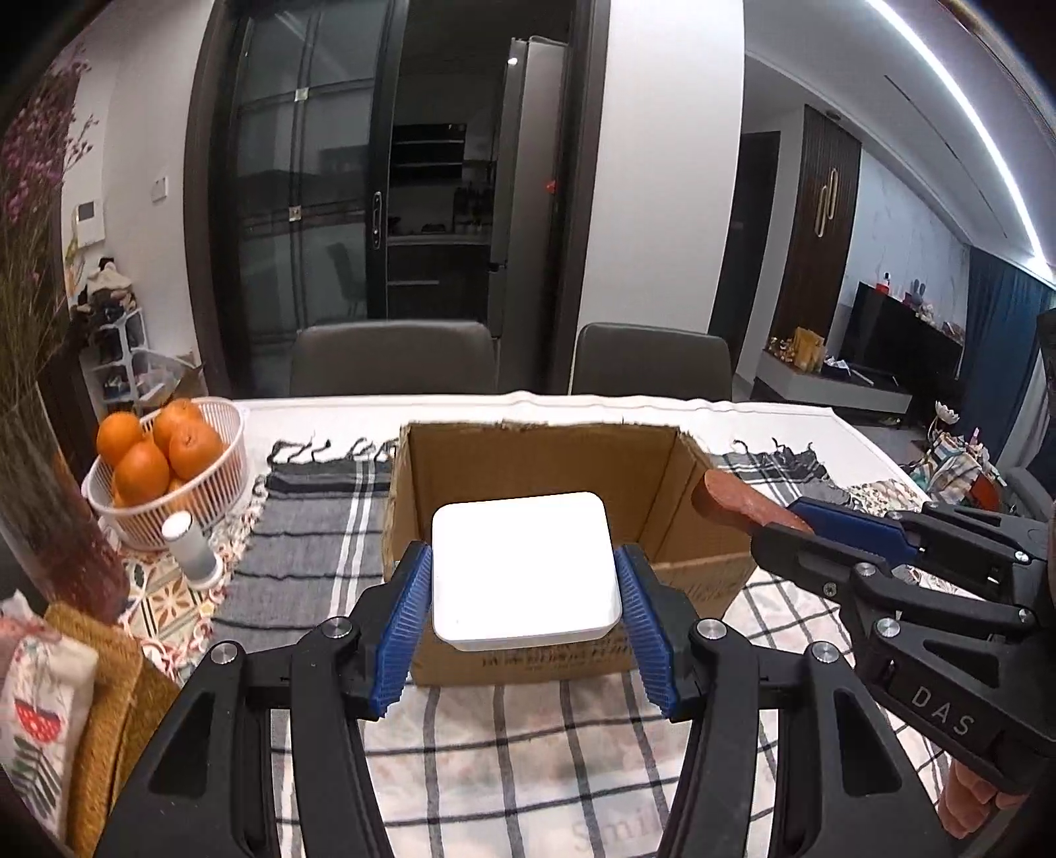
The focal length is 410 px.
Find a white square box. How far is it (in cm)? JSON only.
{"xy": [522, 570], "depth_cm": 11.2}
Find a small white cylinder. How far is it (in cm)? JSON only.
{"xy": [181, 531], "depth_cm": 27.0}
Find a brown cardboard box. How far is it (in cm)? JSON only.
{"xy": [643, 472], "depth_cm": 35.3}
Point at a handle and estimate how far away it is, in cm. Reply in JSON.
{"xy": [375, 210], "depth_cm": 120.2}
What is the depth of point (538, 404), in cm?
67.3
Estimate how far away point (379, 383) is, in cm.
66.3
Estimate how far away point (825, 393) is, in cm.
224.7
